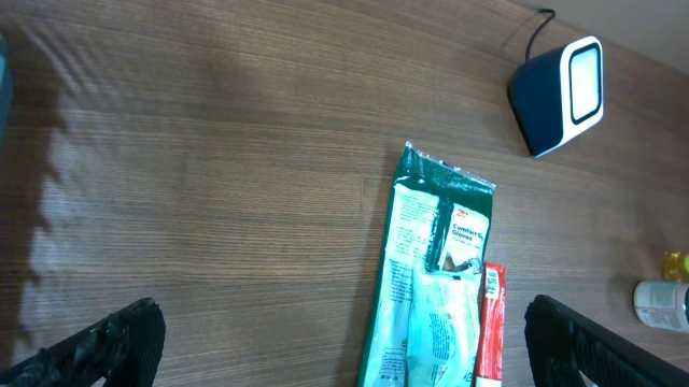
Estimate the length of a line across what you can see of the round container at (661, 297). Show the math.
Real size: about 6.2 cm
Opposite edges: (660, 327), (663, 282)
Size in the image = sqrt((663 - 660)^2 + (327 - 282)^2) = 45 px
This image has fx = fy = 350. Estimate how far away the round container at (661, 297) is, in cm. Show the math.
Depth = focal length * real size / size in the image = 350 * 6.2 / 45 = 48.2 cm
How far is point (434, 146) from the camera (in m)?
0.40
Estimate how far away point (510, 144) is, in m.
0.45
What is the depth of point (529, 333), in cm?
9.0
